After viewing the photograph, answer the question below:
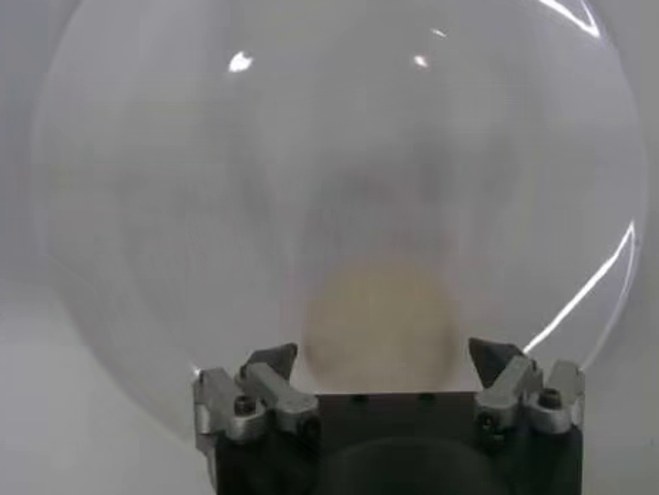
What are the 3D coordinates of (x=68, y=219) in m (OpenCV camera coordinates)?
(-0.129, -0.014, 0.244)

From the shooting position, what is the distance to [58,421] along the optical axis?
0.845ft

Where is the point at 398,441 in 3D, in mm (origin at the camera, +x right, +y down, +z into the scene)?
(21, 58, 138)

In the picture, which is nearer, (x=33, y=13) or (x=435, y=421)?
(x=435, y=421)

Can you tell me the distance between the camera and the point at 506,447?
0.137 meters

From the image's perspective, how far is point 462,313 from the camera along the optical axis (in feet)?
0.837

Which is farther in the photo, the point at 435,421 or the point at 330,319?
the point at 330,319

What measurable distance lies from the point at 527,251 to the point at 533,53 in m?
0.113

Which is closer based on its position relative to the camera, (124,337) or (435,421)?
(435,421)

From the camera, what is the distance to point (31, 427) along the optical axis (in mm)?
257

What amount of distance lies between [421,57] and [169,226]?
16.7cm

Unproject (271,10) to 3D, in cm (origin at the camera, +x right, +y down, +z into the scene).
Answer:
(-3.1, -12.9, 26.0)

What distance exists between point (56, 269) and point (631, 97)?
0.316 m

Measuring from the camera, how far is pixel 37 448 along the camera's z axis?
257 mm

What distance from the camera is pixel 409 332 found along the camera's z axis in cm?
25.2

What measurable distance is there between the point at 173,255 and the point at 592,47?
25.6 cm

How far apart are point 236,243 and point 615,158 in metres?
0.215

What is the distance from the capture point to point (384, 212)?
0.259 meters

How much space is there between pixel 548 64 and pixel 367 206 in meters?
0.132

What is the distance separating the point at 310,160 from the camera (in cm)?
26.1

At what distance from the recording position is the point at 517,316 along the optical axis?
0.254 metres
